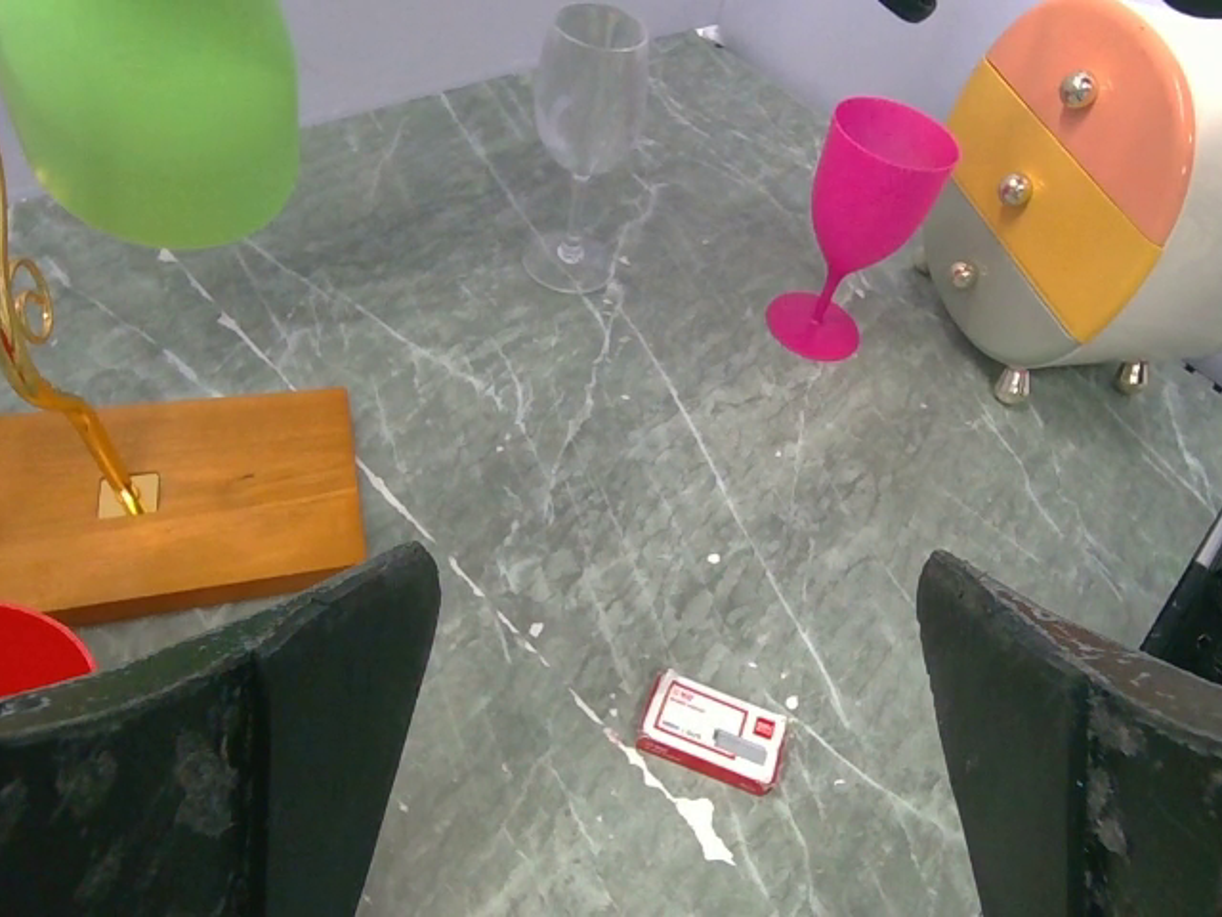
Determine whether the small red box @ [716, 730] is narrower than 0.86 in.
Nope

What's the span of the small red box @ [716, 730] along its longest direction? (Unit: inches) A rough figure will do. Leave out the unit.
3

In terms of distance to the camera, which is greater: the small red box @ [716, 730] or the orange-and-cream drawer box @ [1142, 191]?
orange-and-cream drawer box

